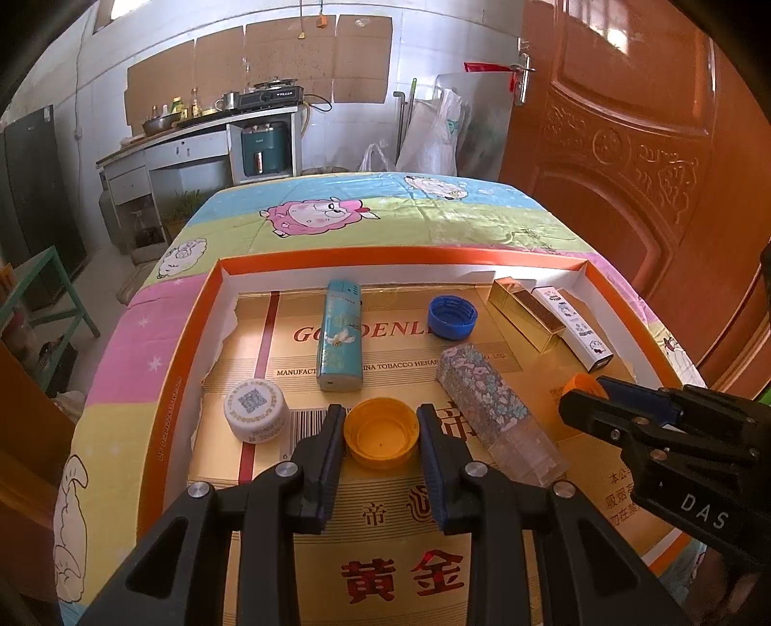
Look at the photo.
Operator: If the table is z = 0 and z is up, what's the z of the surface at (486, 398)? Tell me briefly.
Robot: It's 0.8 inches up.
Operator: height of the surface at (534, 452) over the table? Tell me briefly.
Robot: Its height is 0.8 inches.
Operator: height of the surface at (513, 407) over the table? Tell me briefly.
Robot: It's 0.8 inches up.
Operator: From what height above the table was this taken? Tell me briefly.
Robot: The camera is at 4.9 inches.
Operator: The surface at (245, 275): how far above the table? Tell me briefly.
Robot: Its height is 0.7 inches.
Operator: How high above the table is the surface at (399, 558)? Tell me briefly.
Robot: It's 0.0 inches up.
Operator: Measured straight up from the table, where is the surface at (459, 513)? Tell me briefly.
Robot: Its height is 1.8 inches.
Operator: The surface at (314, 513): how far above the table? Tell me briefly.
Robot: Its height is 1.6 inches.
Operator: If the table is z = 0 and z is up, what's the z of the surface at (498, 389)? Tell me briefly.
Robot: Its height is 0.9 inches.
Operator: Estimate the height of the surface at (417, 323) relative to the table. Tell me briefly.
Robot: Its height is 0.0 inches.
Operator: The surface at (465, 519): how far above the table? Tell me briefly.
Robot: Its height is 1.8 inches.
